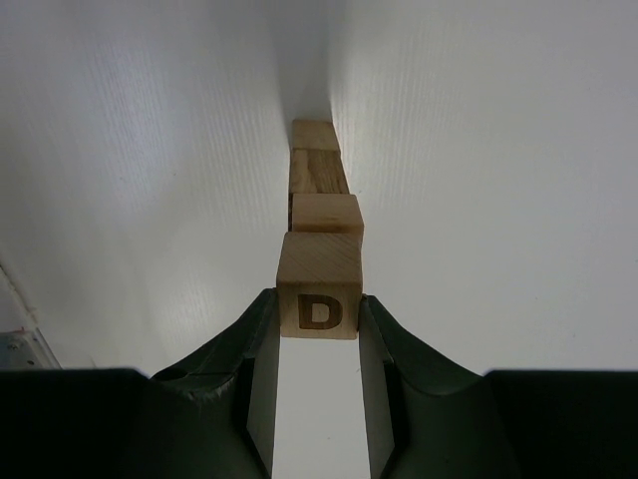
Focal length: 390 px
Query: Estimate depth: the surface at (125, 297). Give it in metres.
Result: 0.362 metres from the camera.
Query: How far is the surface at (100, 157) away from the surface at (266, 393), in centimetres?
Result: About 26.0 centimetres, straight-line.
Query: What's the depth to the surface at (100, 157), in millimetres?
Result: Depth: 288 millimetres.
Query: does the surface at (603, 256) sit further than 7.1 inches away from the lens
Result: Yes.
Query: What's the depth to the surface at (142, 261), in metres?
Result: Close to 0.341 metres.
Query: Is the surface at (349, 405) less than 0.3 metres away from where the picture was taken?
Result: No.
